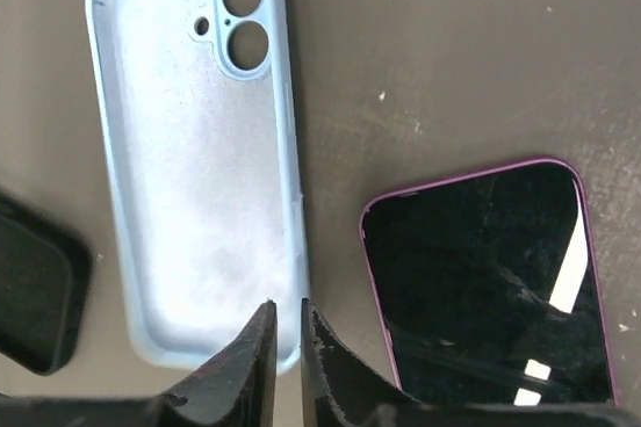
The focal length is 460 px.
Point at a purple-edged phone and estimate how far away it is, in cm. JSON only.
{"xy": [482, 261], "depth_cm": 15.2}
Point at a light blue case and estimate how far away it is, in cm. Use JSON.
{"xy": [199, 130], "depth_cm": 17.4}
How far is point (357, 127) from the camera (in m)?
0.158
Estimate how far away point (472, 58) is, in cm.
14.2
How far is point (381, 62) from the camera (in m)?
0.150
